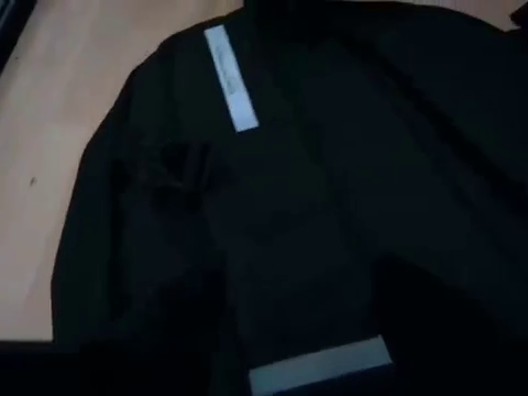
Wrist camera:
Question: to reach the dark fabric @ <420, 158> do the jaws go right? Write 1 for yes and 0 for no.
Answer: 1

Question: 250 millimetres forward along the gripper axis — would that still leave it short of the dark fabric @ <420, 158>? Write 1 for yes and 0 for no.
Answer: 0

